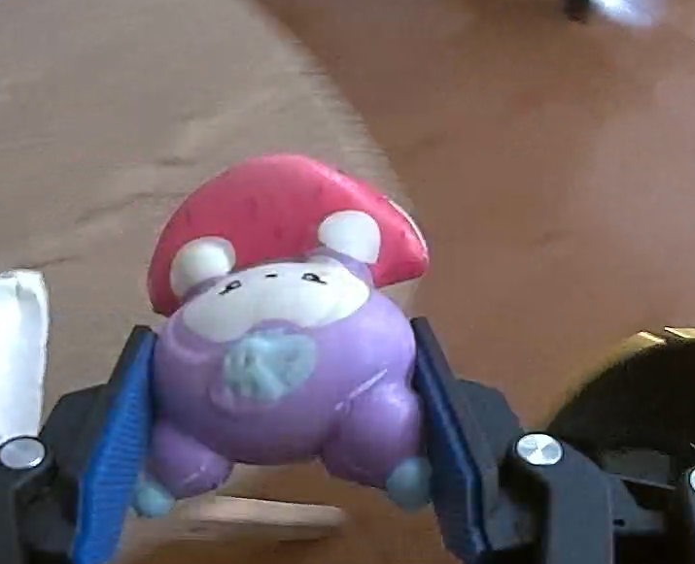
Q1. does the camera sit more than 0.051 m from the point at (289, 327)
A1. yes

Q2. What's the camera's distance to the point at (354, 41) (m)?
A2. about 0.952 m

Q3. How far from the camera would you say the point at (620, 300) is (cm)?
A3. about 63.2 cm

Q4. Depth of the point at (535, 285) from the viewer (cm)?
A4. about 66.8 cm

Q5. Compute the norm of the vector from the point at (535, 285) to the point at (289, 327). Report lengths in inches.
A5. about 24.1 in

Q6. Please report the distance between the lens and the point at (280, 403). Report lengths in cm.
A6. about 9.5 cm

